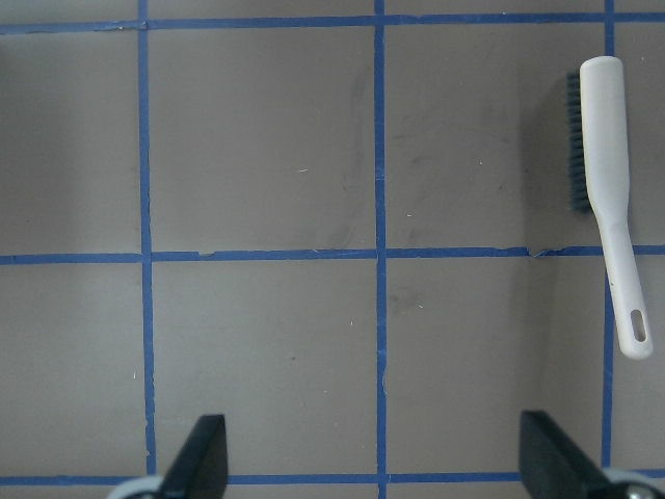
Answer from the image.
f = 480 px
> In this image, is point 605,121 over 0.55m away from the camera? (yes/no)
no
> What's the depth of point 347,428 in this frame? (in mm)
Its depth is about 508mm.
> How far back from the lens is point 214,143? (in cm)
About 49cm from the camera.
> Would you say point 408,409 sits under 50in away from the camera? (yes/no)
yes
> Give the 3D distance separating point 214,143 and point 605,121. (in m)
Estimated: 0.37m.
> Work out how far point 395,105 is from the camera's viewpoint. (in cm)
Depth: 49cm.
